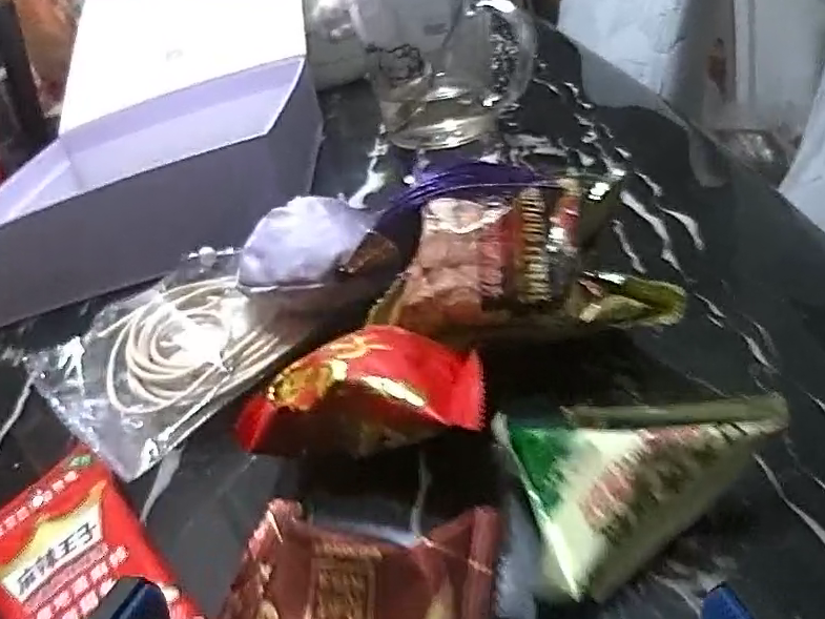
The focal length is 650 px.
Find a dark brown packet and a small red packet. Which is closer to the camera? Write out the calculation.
Dark brown packet: pixel (362, 598), depth ≈ 13.3 cm
Small red packet: pixel (362, 393), depth ≈ 16.1 cm
Depths: 13.3 < 16.1
Closer: dark brown packet
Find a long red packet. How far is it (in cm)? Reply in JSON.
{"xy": [68, 555], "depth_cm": 15.9}
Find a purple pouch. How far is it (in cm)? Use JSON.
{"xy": [303, 240], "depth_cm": 22.0}
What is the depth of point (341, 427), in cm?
17.0
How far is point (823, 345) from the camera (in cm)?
18.9
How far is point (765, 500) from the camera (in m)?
0.149
